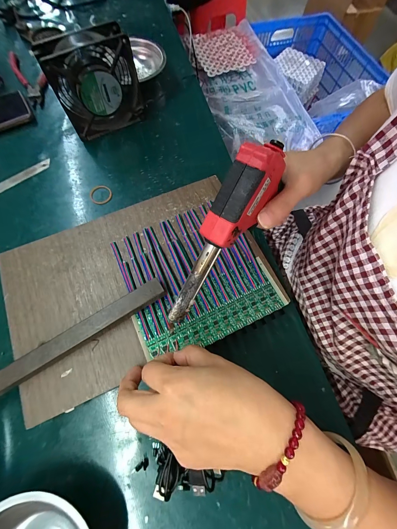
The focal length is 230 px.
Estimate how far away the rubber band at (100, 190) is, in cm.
36.1
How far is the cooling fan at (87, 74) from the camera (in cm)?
35.7
